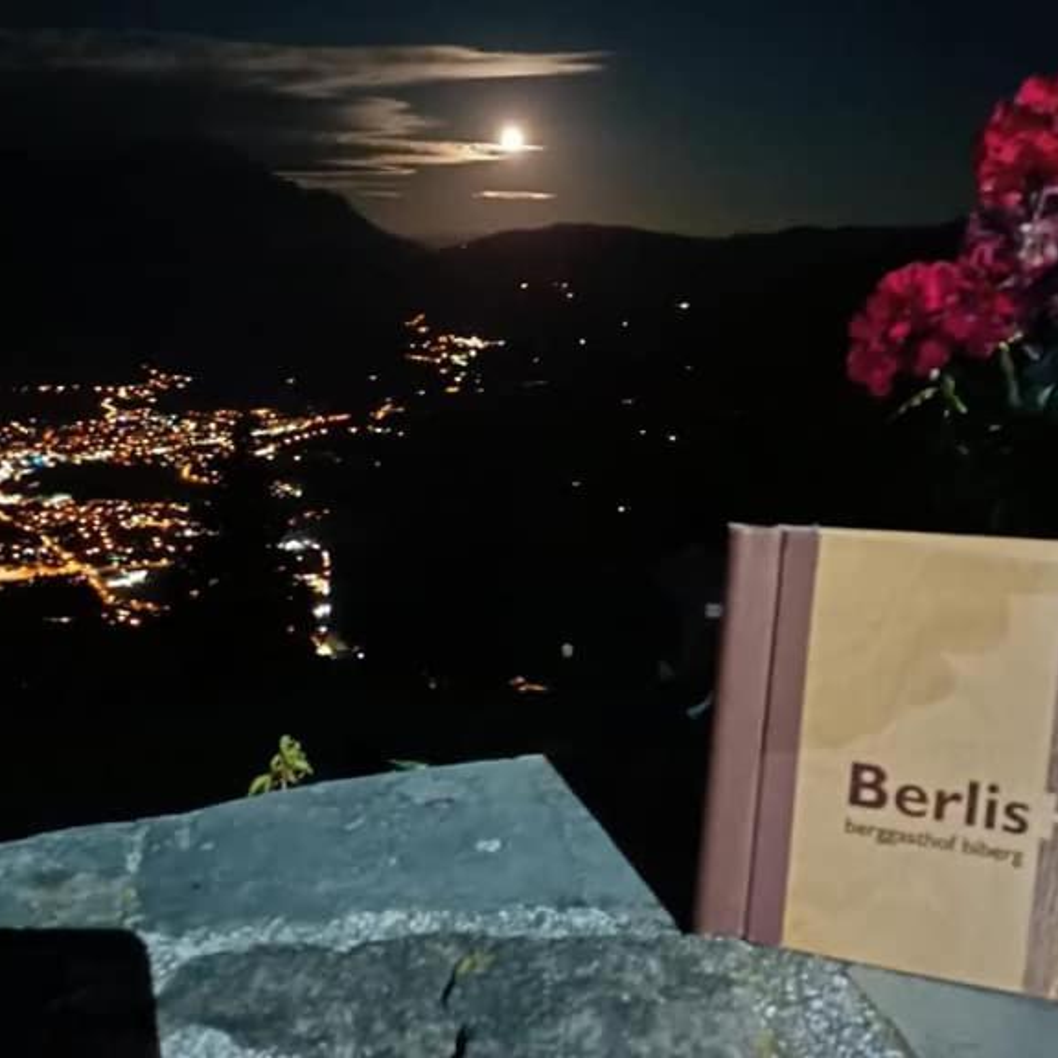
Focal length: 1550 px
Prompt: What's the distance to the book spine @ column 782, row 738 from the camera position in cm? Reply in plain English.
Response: Estimated at 74 cm.

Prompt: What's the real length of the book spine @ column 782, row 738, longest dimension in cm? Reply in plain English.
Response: That's around 20 cm.

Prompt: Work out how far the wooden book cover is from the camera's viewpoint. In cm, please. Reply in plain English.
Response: It's roughly 72 cm from the lens.

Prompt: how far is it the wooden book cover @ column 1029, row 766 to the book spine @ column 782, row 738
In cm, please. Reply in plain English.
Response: Approximately 11 cm.

